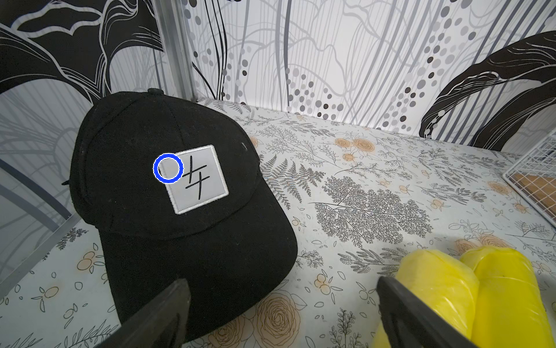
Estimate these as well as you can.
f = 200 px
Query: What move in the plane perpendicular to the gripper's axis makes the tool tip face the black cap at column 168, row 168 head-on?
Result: The move is 3.9 inches to the left and 0.6 inches up.
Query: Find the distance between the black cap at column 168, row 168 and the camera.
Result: It's about 6.7 inches away.
